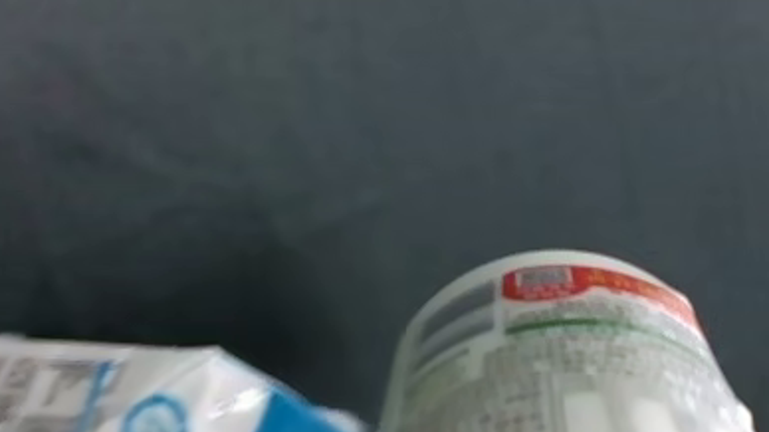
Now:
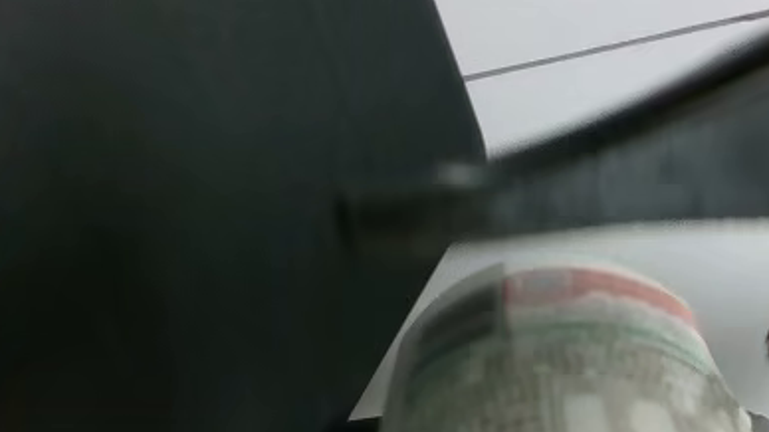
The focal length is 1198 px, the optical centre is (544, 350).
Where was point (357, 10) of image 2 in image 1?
out of view
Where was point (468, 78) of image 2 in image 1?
out of view
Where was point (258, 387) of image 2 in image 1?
out of view
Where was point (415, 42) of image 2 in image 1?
out of view
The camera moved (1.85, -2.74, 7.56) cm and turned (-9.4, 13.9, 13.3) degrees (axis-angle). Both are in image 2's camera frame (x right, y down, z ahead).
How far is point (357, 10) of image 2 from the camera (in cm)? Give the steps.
Same point in image 1: out of view, so can't triangulate
Estimated depth: about 47.9 cm
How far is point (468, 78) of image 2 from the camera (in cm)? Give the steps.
Same point in image 1: out of view, so can't triangulate
Estimated depth: about 55.0 cm
